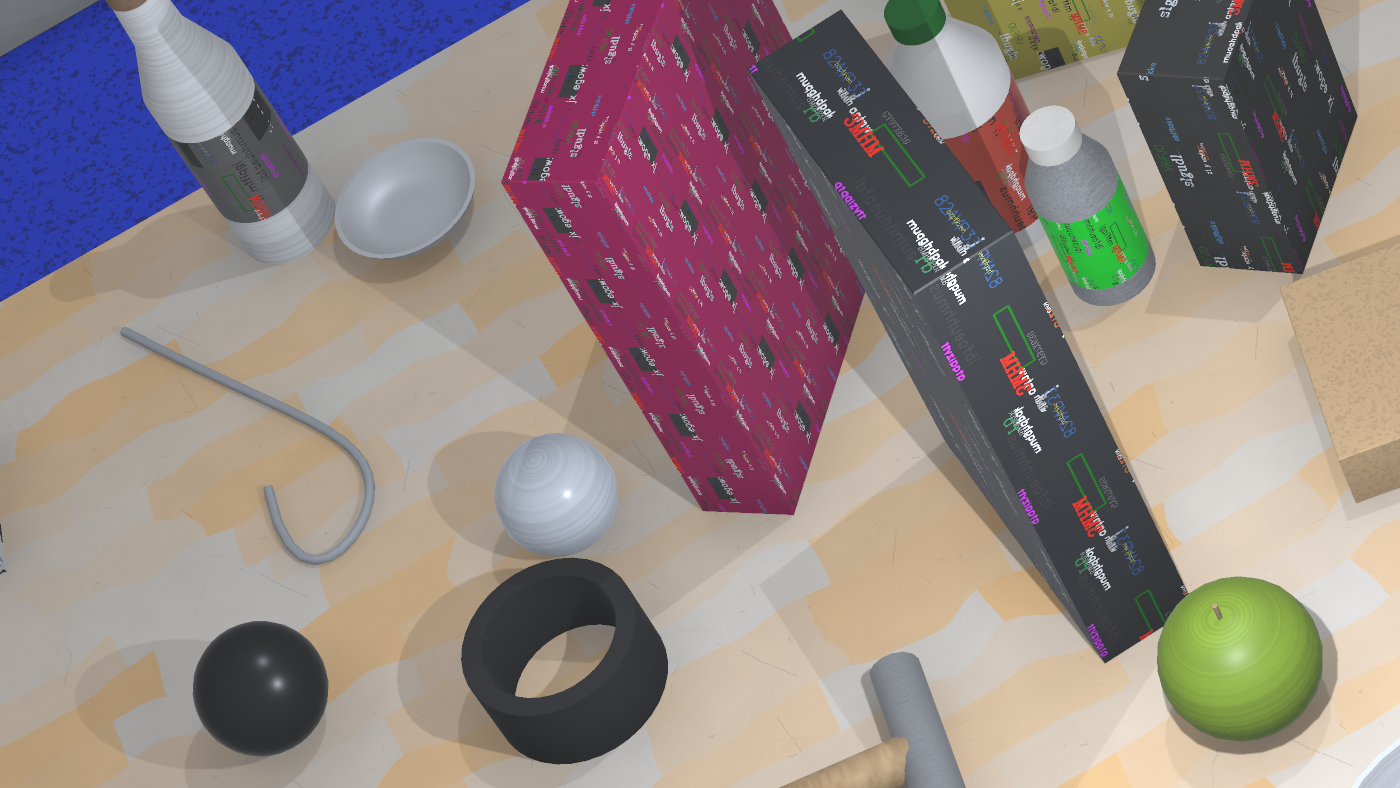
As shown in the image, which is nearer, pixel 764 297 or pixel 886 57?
pixel 764 297

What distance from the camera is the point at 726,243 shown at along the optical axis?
7.528 feet

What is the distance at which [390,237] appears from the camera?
2.604m

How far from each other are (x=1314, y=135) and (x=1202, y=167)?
0.082 metres

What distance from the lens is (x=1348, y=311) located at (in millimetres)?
2277

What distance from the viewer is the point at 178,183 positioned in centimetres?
359.8

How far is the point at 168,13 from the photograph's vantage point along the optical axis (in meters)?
2.495

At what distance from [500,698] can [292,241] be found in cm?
41.5

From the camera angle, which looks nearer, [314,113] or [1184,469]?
[1184,469]

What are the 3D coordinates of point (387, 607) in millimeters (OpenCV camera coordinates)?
(-171, 117, 2441)

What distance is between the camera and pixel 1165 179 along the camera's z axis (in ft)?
7.624

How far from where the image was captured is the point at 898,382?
2.407m

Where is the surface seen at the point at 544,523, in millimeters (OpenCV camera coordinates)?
(-83, 69, 2371)

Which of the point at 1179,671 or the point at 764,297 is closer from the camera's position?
the point at 1179,671

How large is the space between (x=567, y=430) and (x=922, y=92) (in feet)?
0.955

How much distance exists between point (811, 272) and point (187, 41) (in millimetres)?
392

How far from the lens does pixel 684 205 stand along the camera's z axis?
2250mm
